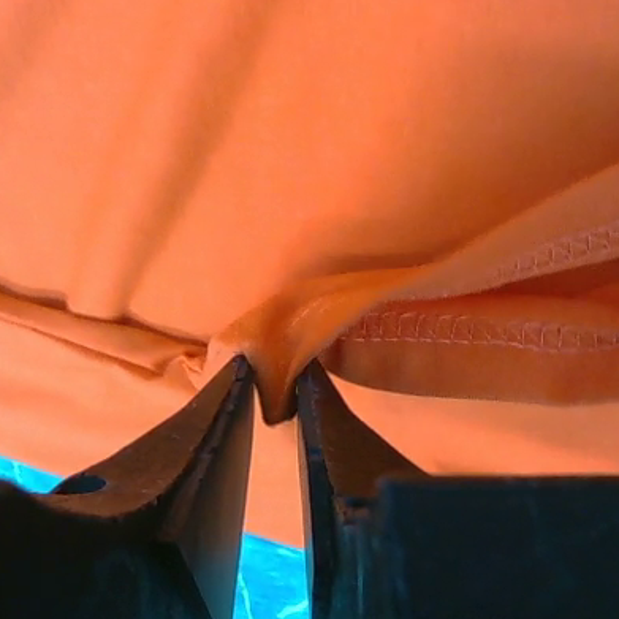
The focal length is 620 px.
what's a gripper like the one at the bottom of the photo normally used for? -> it's used for grabbing and holding things so they can be picked up or moved.
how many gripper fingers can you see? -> two fingers
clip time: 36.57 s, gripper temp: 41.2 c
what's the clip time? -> 36.57 s
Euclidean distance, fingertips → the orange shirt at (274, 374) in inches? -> 0.2 inches
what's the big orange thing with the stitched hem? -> it's a piece of orange fabric, probably a garment like a shirt.
